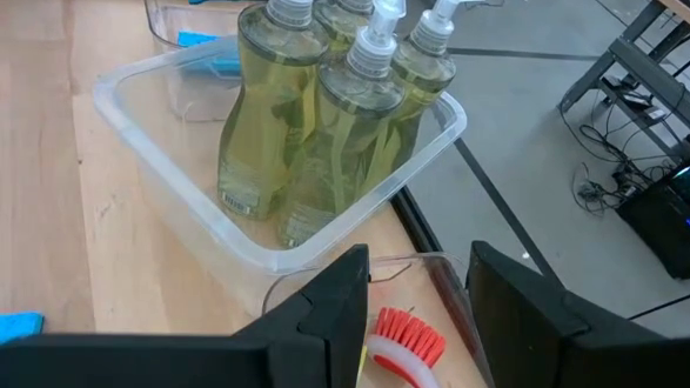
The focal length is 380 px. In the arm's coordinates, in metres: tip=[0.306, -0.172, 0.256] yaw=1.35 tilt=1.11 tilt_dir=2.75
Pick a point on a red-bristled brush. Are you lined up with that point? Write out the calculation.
Red-bristled brush: pixel (404, 339)
Spot straight below the gripper: below the image
Gap right in the image: about 0.087 m
Gap up in the image: about 0.064 m
Image right, in the arm's axes = (cos(yaw), sin(yaw)) = (cos(1.35), sin(1.35)) = (0.219, 0.976)
Image up, in the arm's axes = (-sin(yaw), cos(yaw)) = (-0.976, 0.219)
Move = gap right * image right + gap up * image up = 0.087 * (0.219, 0.976) + 0.064 * (-0.976, 0.219) = (-0.043, 0.099) m
Target = tip + move = (0.306, -0.172) + (-0.043, 0.099) = (0.263, -0.073) m
Distance to move = sqrt((-0.043)^2 + 0.099^2) = 0.108 m
Lined up (within 0.02 m)? 0.108 >= 0.02, so no
